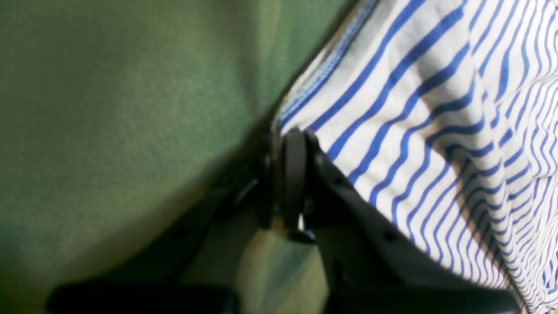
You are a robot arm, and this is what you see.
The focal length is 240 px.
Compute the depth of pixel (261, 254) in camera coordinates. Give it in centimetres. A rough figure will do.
12cm
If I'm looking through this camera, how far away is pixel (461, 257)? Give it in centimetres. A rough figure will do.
19cm
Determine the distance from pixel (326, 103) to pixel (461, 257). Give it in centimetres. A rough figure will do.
18cm
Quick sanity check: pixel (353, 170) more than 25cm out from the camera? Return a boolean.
False
